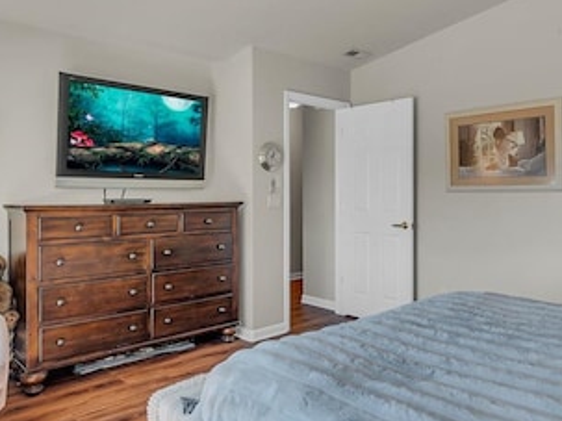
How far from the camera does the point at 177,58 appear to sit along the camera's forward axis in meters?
4.18

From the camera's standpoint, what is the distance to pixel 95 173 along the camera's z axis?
143 inches

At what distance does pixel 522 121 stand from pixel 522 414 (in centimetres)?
308

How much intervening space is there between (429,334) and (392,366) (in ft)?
1.21

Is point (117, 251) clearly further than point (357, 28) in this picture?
No

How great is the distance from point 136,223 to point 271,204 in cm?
126

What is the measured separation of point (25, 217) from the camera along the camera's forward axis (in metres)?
2.92

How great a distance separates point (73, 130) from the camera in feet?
11.5

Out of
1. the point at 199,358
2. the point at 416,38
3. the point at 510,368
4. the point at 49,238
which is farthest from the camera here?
the point at 416,38

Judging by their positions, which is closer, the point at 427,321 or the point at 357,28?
the point at 427,321

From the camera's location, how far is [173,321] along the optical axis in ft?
11.8

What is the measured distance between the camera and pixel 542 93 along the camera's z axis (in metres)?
3.67

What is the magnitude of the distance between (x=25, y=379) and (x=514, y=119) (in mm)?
3842

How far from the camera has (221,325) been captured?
3897mm

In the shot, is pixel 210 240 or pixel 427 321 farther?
pixel 210 240

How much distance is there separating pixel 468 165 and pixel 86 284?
3065 millimetres

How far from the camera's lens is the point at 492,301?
7.79 feet

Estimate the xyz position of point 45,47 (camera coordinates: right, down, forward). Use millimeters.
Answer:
(-1729, -1197, 3477)

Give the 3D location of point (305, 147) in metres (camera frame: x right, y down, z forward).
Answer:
(0.26, -0.71, 5.43)

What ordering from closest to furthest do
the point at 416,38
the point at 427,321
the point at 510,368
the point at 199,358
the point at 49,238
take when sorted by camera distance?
1. the point at 510,368
2. the point at 427,321
3. the point at 49,238
4. the point at 199,358
5. the point at 416,38

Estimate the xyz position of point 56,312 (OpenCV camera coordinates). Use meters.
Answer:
(-1.41, 0.64, 3.03)

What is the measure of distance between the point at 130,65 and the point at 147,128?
55cm

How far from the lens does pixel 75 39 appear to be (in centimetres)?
362
